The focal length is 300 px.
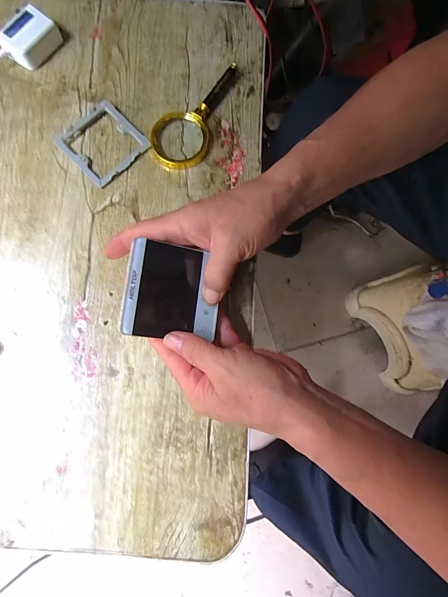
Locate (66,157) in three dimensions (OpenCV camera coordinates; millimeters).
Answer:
(-190, -171, 367)

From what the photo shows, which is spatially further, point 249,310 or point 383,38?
point 383,38

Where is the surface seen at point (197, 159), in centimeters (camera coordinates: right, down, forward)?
(-3.3, -16.9, 37.0)

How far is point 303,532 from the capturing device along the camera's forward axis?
0.42 metres

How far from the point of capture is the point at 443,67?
268 millimetres

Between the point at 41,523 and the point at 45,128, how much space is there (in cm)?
44.1

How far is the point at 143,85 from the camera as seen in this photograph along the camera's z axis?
384 mm

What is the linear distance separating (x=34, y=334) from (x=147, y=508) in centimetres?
21.7

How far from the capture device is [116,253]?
28.8 cm

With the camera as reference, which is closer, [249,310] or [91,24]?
[249,310]

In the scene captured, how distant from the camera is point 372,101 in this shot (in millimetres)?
277

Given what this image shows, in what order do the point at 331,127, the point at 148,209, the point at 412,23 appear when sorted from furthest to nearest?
the point at 412,23 > the point at 148,209 > the point at 331,127

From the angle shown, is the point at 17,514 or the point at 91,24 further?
the point at 91,24

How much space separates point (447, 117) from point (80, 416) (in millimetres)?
472

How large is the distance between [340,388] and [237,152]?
0.66 meters

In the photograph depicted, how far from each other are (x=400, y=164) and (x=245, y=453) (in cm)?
33.9

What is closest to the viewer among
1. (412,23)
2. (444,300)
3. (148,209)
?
(148,209)

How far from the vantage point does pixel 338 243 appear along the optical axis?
0.86 meters

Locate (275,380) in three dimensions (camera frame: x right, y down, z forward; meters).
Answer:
(0.039, 0.062, 0.230)

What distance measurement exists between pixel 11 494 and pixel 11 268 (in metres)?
0.23

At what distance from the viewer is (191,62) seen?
0.40 metres

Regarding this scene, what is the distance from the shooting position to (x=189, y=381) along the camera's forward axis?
0.839 feet

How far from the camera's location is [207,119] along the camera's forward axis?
1.245 feet
